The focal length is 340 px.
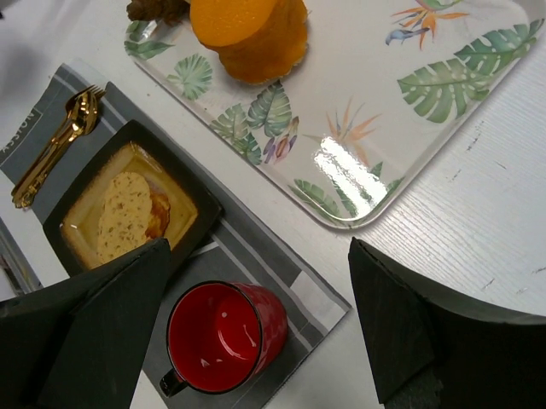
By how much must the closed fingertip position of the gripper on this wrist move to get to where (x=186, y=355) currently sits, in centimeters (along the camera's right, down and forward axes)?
(-7.0, 11.3, 14.4)

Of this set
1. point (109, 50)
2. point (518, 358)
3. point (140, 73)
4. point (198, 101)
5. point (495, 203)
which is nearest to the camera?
point (518, 358)

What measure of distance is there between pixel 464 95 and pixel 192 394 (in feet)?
1.36

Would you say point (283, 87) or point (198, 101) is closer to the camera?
point (283, 87)

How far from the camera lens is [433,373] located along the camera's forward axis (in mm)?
75

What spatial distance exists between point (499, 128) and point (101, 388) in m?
0.37

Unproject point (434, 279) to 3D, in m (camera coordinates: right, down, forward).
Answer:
(0.149, 0.064, 0.306)

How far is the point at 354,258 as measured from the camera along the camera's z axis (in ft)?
0.47

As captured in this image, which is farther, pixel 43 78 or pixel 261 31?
pixel 43 78

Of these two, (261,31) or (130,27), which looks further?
(130,27)

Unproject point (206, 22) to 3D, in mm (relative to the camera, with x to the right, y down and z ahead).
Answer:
(-69, -193, 342)

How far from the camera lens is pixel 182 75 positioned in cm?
44.7

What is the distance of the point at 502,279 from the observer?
11.38 inches

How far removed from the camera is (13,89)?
0.57 meters

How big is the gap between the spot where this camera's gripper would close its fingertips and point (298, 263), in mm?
195

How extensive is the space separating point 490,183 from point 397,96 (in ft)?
0.41

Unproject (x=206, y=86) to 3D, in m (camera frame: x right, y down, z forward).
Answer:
(-0.086, -0.159, 0.429)

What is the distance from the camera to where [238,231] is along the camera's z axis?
0.37 meters

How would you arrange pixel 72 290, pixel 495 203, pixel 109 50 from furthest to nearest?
pixel 109 50 > pixel 495 203 > pixel 72 290

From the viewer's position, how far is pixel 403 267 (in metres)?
0.11

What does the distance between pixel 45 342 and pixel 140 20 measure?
47.9 cm

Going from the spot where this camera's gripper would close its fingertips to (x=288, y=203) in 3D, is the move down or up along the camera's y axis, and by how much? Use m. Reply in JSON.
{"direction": "up", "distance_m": 0.023}

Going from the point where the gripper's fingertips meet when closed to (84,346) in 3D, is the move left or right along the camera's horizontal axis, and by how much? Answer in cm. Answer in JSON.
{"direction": "left", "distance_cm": 3.9}

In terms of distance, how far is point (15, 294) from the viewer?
0.47 m

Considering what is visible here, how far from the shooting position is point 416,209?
32.3 centimetres

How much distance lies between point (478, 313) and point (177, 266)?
1.103 feet

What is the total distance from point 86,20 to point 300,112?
0.42 metres
